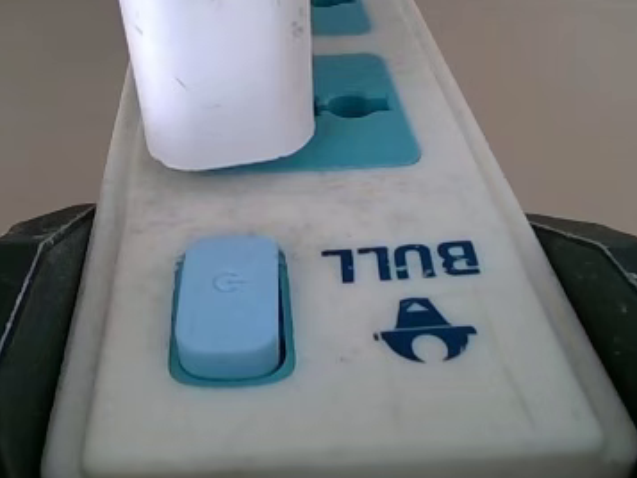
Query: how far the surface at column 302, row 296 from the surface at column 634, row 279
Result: They're about 3.3 centimeters apart.
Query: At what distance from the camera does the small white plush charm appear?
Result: I can't see the small white plush charm here.
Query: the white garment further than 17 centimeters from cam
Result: This image doesn't seem to have a white garment in it.
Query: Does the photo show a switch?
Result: yes
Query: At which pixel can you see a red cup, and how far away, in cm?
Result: I don't see any red cup in this image.
